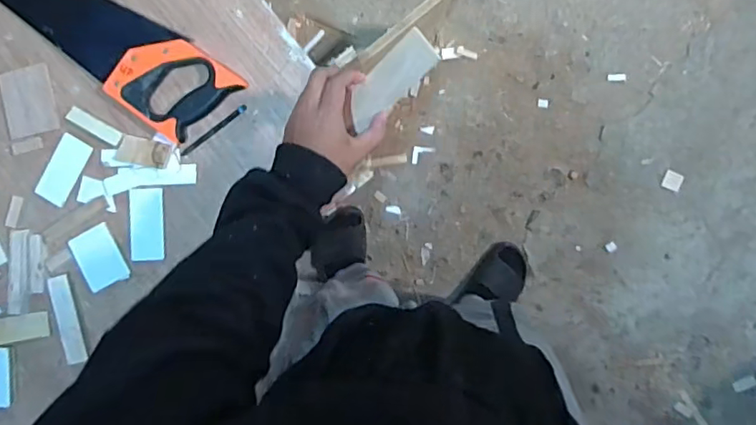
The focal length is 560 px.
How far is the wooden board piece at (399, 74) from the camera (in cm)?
58.8
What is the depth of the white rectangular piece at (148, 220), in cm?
70.9
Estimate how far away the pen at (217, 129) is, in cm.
70.8
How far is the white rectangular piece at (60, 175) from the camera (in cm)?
71.8
